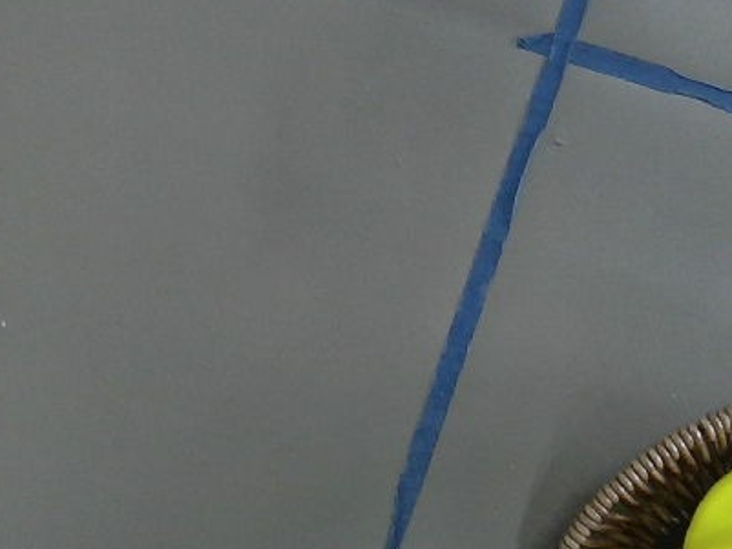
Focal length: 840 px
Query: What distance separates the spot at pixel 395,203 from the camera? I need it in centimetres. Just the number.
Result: 34.6
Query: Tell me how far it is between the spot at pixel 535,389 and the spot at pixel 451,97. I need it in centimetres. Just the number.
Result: 12.4
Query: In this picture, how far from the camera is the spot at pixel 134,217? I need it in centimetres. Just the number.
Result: 36.2
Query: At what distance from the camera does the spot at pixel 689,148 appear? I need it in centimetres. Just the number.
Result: 32.9
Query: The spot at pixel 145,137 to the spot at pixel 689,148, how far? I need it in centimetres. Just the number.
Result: 22.3
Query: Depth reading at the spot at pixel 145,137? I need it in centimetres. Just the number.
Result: 36.1
